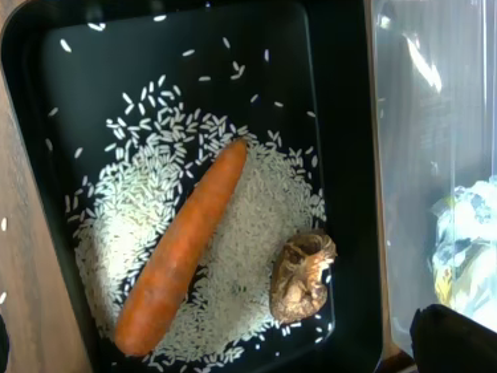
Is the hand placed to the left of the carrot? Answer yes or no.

no

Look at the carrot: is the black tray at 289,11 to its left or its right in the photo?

right

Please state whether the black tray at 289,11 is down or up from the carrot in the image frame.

up

